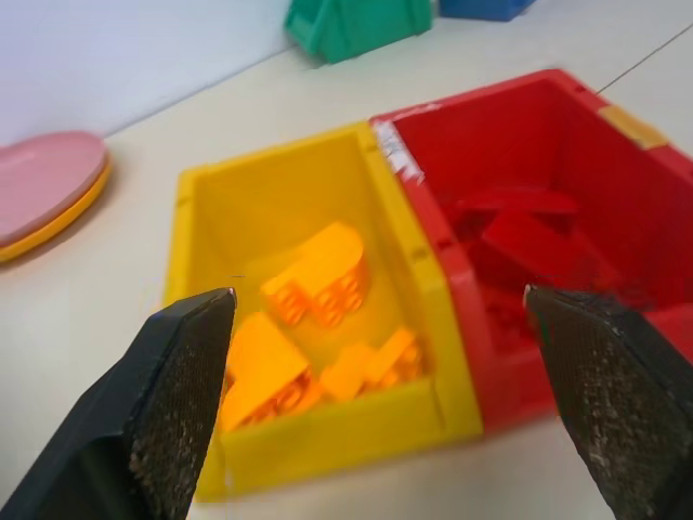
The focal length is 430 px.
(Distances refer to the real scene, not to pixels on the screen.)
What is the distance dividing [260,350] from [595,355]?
0.158 metres

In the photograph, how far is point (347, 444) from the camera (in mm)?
171

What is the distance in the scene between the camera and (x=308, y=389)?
0.195 m

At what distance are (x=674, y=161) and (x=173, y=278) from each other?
21.8cm

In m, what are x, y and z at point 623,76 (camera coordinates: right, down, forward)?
(0.237, -0.158, 0.361)

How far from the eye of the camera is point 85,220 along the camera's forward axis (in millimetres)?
386

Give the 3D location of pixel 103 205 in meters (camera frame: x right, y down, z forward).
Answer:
(-0.227, -0.052, 0.397)

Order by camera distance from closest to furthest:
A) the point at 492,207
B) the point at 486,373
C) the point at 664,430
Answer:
the point at 664,430
the point at 486,373
the point at 492,207

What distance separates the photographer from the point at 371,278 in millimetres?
254

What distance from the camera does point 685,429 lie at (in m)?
0.055

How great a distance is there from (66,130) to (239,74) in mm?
218

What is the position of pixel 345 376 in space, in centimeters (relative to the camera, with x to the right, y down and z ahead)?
(0.0, 5.4, 19.9)

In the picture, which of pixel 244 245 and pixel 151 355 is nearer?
pixel 151 355

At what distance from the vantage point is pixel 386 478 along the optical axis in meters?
0.182

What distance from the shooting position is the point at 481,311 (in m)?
0.159

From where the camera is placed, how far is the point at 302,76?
0.500 meters

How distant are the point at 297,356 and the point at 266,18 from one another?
0.499 metres

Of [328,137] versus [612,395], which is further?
[328,137]

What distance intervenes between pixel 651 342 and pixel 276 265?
9.16 inches

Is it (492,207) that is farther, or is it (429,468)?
(492,207)

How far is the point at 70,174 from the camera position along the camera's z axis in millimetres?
416

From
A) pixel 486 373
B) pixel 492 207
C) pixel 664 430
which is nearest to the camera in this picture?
pixel 664 430

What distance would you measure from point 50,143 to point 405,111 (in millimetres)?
422
